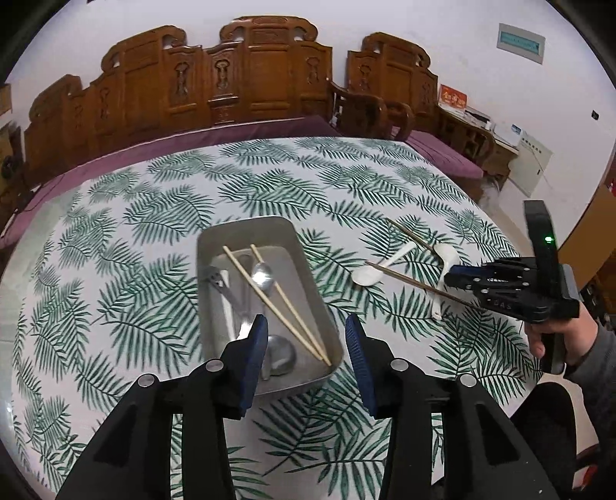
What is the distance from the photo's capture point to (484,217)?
1.559ft

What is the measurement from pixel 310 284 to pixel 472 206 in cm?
51.6

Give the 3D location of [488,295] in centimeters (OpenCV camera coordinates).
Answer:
(18.8, 3.6, 19.3)

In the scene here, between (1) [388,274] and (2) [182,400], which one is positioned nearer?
(2) [182,400]

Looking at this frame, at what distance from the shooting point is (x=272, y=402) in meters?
0.205

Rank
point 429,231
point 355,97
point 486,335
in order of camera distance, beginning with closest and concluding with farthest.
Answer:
point 486,335
point 429,231
point 355,97

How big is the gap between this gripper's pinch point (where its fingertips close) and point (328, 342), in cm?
12.6

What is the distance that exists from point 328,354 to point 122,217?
45.3 centimetres

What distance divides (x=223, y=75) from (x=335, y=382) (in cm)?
135.4

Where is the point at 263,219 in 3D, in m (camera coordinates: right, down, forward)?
(-0.058, -0.056, 0.301)

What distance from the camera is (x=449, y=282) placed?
0.265 metres

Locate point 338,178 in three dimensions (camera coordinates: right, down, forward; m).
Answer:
(0.068, -0.183, 0.494)

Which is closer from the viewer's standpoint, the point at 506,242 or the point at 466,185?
the point at 506,242

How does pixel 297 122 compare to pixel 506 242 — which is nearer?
pixel 506 242

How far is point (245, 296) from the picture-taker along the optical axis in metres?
0.281

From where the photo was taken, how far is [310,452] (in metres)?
0.173

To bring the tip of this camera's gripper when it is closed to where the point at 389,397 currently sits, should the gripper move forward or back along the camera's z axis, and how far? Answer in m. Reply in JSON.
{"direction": "back", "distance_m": 0.062}

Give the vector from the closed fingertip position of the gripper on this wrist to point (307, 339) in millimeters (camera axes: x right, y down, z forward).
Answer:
(-1, 52, 123)

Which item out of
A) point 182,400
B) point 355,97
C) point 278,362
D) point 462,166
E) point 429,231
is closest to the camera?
point 182,400

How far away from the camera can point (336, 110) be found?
3.474 feet

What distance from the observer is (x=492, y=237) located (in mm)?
427

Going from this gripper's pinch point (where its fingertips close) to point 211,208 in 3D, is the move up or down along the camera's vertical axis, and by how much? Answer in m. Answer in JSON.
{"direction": "up", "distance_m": 0.130}

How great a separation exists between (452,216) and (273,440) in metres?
0.526

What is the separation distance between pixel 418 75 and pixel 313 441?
1827 millimetres

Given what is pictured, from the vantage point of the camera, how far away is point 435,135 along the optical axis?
52.35 inches

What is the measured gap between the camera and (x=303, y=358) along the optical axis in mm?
239

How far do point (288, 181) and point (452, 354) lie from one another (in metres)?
0.421
